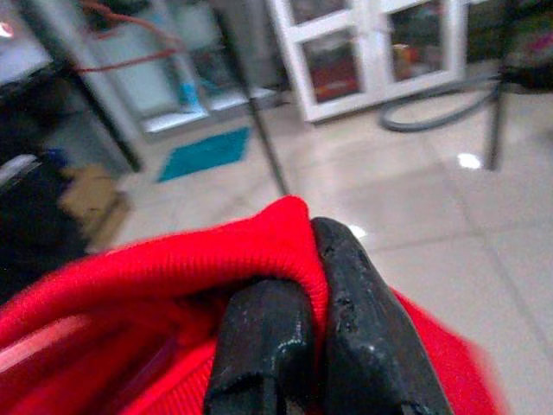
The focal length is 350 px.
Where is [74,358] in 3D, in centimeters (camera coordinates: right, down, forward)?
(-5.0, 3.8, 8.7)

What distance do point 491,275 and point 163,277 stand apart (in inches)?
39.26

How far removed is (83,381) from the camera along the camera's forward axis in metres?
0.088

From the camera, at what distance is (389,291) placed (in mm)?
64

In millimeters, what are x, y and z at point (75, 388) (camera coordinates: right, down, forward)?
(-50, 46, 87)

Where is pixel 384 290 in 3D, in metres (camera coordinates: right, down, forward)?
(0.020, 0.016, 0.063)

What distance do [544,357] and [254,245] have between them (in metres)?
0.919

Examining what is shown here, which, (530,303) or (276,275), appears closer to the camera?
(276,275)

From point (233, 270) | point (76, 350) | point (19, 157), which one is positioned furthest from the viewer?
point (19, 157)

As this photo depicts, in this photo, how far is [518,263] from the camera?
0.872m

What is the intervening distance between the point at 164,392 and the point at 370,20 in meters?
1.516

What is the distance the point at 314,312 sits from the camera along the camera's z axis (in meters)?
0.061

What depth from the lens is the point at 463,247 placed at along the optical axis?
942mm

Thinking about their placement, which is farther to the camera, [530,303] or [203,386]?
[530,303]

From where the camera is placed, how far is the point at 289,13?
4.426 feet

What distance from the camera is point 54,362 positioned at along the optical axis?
0.086 meters

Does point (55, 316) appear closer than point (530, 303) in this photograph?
Yes

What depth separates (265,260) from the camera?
0.201ft

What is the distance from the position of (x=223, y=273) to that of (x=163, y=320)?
2.5cm

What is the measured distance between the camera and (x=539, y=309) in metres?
0.790

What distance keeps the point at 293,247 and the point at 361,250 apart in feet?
0.055

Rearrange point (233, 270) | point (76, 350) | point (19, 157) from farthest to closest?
point (19, 157) > point (76, 350) > point (233, 270)
